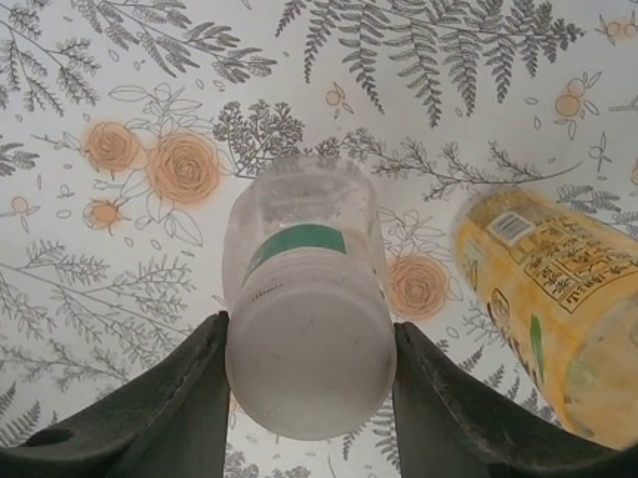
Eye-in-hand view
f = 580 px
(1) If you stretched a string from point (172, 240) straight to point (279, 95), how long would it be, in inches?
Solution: 4.0 in
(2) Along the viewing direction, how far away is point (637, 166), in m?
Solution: 0.319 m
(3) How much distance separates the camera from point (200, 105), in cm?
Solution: 31.7 cm
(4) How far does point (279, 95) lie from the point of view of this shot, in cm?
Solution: 31.5 cm
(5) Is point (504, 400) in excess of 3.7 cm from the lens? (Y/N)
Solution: Y
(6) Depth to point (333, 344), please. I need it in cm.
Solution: 12.9 cm
